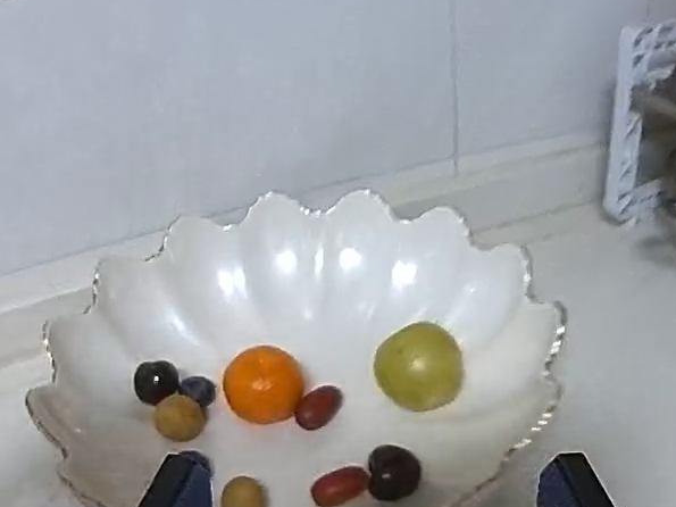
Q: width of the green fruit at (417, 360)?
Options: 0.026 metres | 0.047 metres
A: 0.047 metres
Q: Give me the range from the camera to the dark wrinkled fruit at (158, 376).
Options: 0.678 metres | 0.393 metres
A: 0.393 metres
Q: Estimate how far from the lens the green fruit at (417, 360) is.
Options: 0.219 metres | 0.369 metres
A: 0.369 metres
